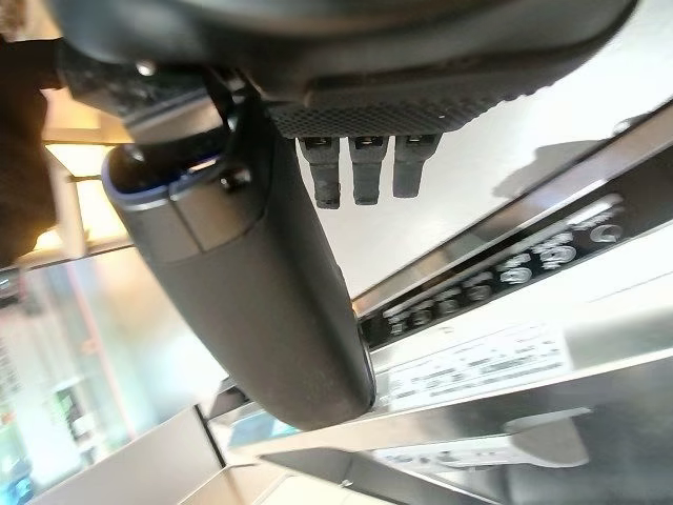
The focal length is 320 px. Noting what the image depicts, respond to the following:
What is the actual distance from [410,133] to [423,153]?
0.148 ft

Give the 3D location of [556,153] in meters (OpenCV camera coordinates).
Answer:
(0.130, -0.065, 0.188)

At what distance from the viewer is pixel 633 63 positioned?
6.46 inches

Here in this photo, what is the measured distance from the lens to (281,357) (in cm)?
8.8

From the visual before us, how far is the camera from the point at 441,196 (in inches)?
9.42

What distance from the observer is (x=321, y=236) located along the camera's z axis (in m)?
0.082

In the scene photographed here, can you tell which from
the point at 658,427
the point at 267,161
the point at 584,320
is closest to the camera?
the point at 267,161

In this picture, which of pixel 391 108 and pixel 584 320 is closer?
pixel 391 108

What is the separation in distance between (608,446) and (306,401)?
162 millimetres

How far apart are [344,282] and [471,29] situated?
0.069 metres

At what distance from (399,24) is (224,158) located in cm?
3.4

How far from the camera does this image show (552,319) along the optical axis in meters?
0.099

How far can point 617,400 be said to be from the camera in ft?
0.278

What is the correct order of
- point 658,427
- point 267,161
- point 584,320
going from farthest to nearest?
point 658,427
point 584,320
point 267,161

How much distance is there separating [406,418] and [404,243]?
16.3cm

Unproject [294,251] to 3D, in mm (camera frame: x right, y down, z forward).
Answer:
(-9, -3, 71)

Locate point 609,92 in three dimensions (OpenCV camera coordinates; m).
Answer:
(0.148, -0.093, 0.171)

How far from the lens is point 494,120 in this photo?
0.682ft

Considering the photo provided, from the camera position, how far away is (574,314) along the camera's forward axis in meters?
0.093

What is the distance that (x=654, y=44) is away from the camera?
0.519 feet

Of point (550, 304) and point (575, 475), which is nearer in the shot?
point (550, 304)

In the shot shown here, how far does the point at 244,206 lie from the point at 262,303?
0.025 metres

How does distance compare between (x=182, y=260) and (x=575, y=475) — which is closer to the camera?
(x=182, y=260)
